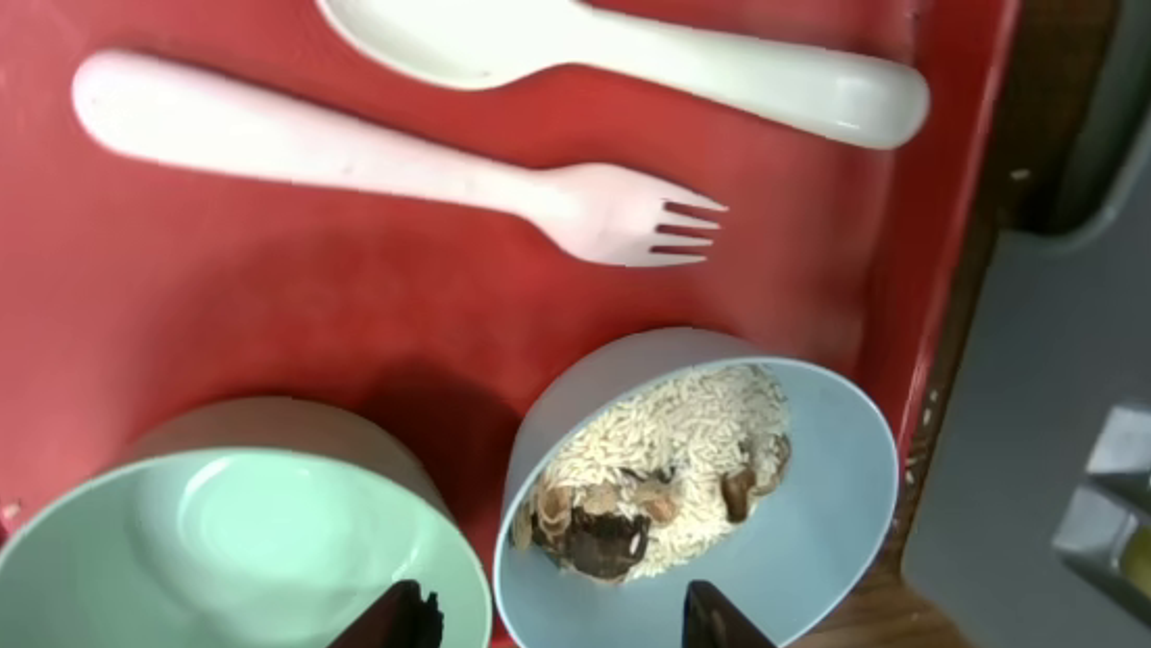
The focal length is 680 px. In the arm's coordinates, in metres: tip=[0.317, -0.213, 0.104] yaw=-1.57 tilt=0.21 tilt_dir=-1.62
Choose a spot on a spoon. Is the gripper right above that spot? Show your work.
Spoon: at (620, 51)
Spot straight below the gripper: (475, 322)
Error right in the picture ≈ 0.036 m
Error up in the picture ≈ 0.071 m
Picture right, in the arm's axes = (cos(yaw), sin(yaw)) = (cos(-1.57), sin(-1.57)) = (0.001, -1.000)
Picture up, in the arm's axes = (-sin(yaw), cos(yaw)) = (1.000, 0.001)
Move = error right * picture right + error up * picture up = 0.036 * (0.001, -1.000) + 0.071 * (1.000, 0.001) = (0.071, -0.036) m
Goal = tip + move = (0.317, -0.213) + (0.071, -0.036) = (0.388, -0.249) m
Distance to move = sqrt(0.071^2 + (-0.036)^2) = 0.080 m
Lined up (within 0.02 m)? 0.080 >= 0.02, so no
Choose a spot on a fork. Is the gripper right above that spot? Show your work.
Fork: at (393, 169)
Spot straight below the gripper: (475, 322)
Error right in the picture ≈ -0.019 m
Error up in the picture ≈ 0.044 m
Picture right, in the arm's axes = (cos(yaw), sin(yaw)) = (cos(-1.57), sin(-1.57)) = (0.001, -1.000)
Picture up, in the arm's axes = (-sin(yaw), cos(yaw)) = (1.000, 0.001)
Move = error right * picture right + error up * picture up = -0.019 * (0.001, -1.000) + 0.044 * (1.000, 0.001) = (0.044, 0.019) m
Goal = tip + move = (0.317, -0.213) + (0.044, 0.019) = (0.361, -0.194) m
Distance to move = sqrt(0.044^2 + 0.019^2) = 0.048 m
Lined up (within 0.02 m)? 0.048 >= 0.02, so no
